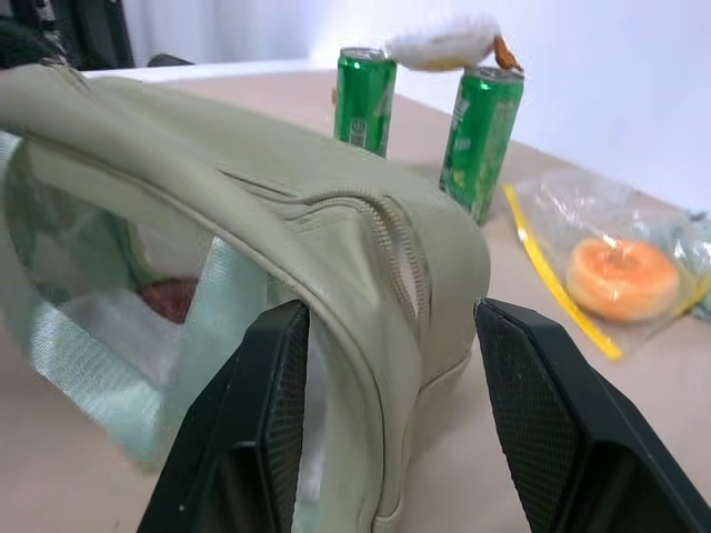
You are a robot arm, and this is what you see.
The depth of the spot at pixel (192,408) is 69 mm.
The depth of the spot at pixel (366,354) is 99 mm.
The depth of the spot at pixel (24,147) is 161 mm.
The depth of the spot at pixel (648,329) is 325 mm.
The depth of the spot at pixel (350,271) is 110 mm.
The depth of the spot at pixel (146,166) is 132 mm.
